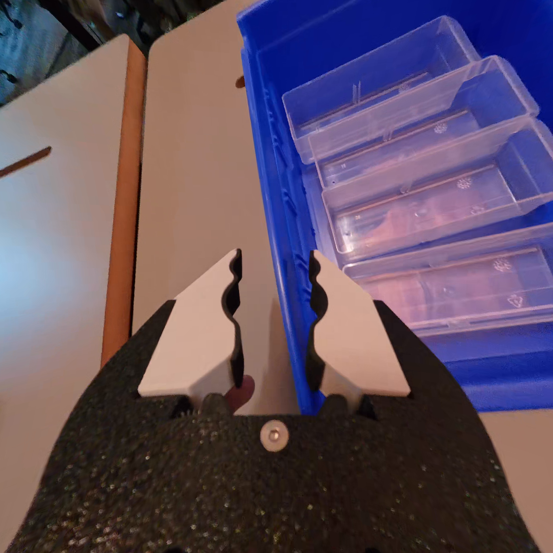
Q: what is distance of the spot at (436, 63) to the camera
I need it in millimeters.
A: Maybe 207 mm.
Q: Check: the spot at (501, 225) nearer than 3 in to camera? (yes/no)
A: no
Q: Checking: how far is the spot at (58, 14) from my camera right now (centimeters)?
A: 136.3 cm, roughly.
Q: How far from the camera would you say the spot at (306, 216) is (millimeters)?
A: It's about 210 mm away.
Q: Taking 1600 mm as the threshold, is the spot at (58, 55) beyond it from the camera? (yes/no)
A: yes
